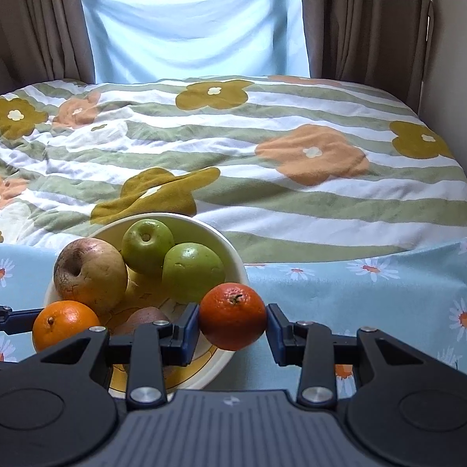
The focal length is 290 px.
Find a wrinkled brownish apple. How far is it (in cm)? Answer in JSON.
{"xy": [90, 269], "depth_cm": 22.4}
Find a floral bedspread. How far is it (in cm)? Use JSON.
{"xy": [304, 170], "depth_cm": 64.2}
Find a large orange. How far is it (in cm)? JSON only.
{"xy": [60, 321], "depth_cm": 17.9}
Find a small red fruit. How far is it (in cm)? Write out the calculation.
Position in the image: (232, 312)
Endpoints: (199, 316), (266, 316)
Size in pixels = 266 − 199 = 67 px
True size ≈ 3.0 cm
Distance from the camera = focal length × true size ÷ size in pixels = 290 × 3.0 ÷ 67 = 13.0 cm
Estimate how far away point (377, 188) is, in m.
0.596
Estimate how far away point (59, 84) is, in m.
1.138
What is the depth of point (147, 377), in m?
0.065
